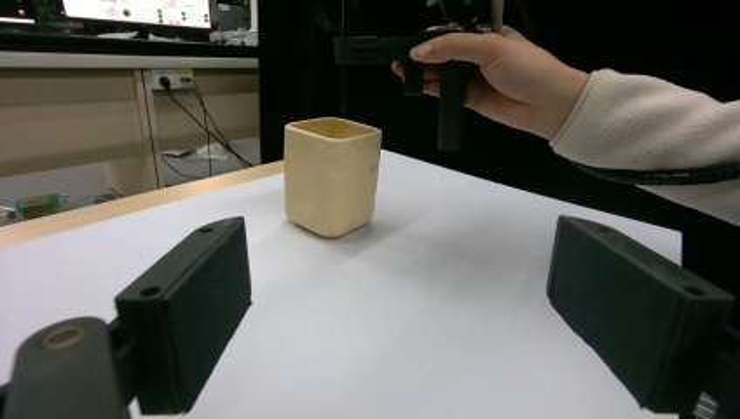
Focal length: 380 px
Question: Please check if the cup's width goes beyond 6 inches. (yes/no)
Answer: No

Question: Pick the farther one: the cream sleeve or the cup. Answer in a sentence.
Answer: Looking at the cream sleeve and the cup, the one further back is the cup.

